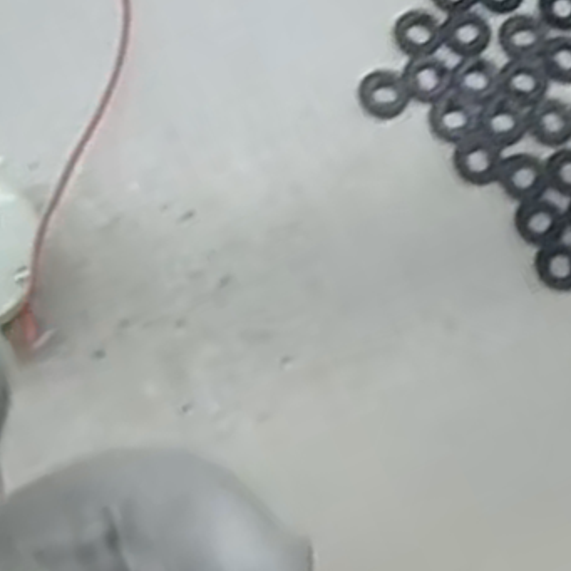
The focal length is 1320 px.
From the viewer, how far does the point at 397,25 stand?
285 mm

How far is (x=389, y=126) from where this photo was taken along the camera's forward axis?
28.1 centimetres

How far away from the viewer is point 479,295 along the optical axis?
275 millimetres

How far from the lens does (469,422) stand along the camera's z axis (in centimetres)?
27.0

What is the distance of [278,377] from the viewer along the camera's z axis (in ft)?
0.875

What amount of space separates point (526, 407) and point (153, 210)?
0.086 m

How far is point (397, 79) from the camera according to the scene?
0.283 meters

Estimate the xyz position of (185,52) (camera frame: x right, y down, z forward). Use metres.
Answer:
(-0.022, -0.050, 0.280)

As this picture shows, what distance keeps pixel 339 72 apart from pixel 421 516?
94mm

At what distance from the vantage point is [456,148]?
282mm

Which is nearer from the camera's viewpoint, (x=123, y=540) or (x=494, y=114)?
(x=123, y=540)

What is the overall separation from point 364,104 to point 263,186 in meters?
0.028

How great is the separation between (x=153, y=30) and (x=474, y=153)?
73mm

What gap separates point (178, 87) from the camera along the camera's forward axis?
0.914 feet

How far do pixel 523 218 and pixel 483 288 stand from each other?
0.70 inches

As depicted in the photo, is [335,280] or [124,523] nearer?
[124,523]

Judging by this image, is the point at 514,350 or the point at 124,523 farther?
the point at 514,350

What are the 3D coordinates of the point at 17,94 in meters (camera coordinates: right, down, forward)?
(-0.057, -0.041, 0.276)

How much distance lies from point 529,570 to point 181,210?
0.100 metres

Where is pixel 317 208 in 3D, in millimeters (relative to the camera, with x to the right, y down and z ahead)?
(7, -16, 276)

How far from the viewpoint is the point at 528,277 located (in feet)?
0.909
